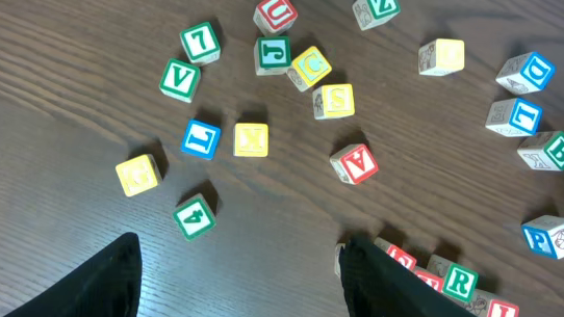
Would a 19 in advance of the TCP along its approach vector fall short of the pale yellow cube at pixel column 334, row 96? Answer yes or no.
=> No
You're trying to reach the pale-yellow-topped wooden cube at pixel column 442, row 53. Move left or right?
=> Right
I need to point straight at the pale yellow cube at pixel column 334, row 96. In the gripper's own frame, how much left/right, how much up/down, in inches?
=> 3.6 in to the right, 1.5 in down
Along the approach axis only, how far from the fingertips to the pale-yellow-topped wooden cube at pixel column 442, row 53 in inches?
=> 10.4 in
